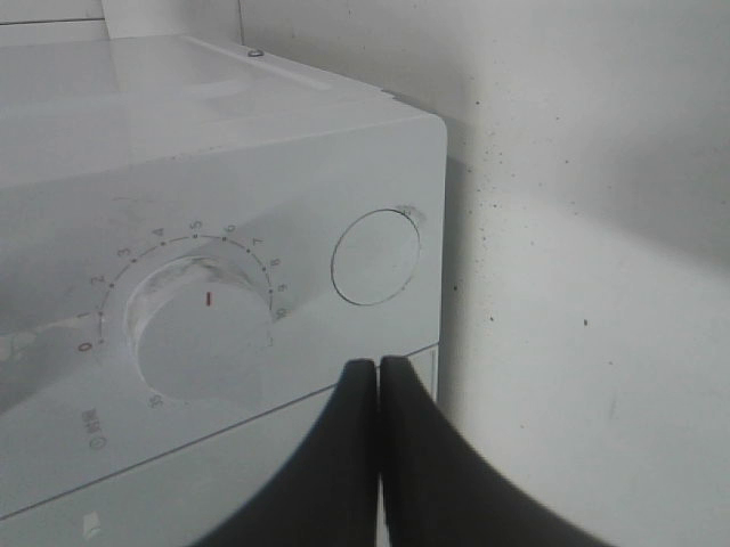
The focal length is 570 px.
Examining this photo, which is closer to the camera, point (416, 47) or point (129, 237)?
point (129, 237)

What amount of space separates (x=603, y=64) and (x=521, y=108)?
3.2cm

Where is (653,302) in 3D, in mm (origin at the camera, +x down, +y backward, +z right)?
(14, -156, 78)

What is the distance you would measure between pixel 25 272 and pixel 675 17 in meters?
0.166

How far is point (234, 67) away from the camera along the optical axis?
253 mm

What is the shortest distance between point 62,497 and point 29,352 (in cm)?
4.9

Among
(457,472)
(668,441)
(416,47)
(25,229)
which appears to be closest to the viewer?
(457,472)

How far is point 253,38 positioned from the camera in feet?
1.154

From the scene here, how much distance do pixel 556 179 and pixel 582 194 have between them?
0.035ft

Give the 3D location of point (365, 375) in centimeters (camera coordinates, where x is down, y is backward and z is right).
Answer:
(2.4, -11.0, 0.0)

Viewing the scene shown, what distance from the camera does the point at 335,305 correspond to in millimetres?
188

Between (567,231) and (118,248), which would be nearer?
(118,248)

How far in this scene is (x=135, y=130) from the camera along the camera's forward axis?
0.543ft

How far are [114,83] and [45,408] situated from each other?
12.8 cm

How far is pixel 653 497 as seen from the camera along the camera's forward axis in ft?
0.549

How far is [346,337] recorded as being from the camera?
7.70 inches

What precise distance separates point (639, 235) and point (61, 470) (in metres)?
0.171

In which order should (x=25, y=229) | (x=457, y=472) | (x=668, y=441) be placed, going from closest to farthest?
(x=457, y=472), (x=25, y=229), (x=668, y=441)

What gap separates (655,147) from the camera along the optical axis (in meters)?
0.147

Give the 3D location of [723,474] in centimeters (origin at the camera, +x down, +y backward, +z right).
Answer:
(5.6, -14.6, 9.1)

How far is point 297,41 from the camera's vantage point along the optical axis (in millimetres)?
306

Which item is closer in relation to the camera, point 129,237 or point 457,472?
point 457,472

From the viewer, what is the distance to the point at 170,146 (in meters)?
0.153
